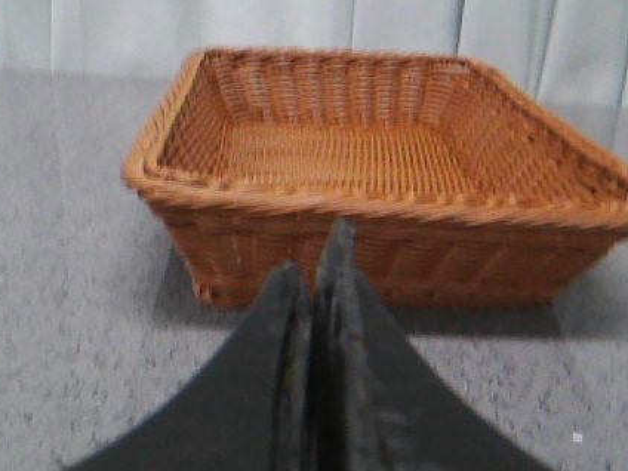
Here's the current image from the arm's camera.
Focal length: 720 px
From this vantage point, how far off is the brown wicker basket at (396, 205)? Use a full sentence.
Measured from the camera, the brown wicker basket at (396, 205) is 29.4cm away.
From this vantage point, how far off is the spot at pixel (237, 428)? Use a full sentence.
Measured from the camera, the spot at pixel (237, 428) is 7.3cm away.
From this vantage point, how far off is the spot at pixel (594, 188)? Use a full sentence.
Measured from the camera, the spot at pixel (594, 188) is 36.6cm away.
From this vantage point, how far off is the spot at pixel (519, 265)? Use a full sentence.
Measured from the camera, the spot at pixel (519, 265) is 32.6cm away.
From this vantage point, how far off is the spot at pixel (246, 209)? Use a full sentence.
Measured from the camera, the spot at pixel (246, 209) is 28.8cm away.
